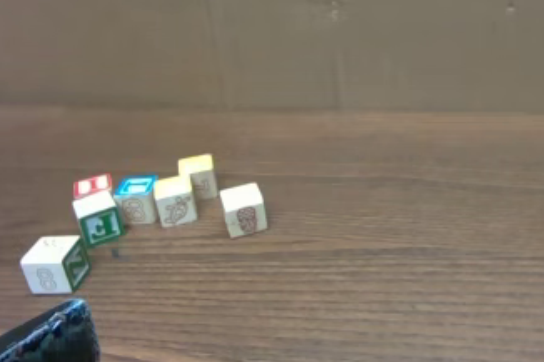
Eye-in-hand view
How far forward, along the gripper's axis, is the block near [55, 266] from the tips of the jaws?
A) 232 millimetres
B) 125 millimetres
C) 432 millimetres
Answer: A
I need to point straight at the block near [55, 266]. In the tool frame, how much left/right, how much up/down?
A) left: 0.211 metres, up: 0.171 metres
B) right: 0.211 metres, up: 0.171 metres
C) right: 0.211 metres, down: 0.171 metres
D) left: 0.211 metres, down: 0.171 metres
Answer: D
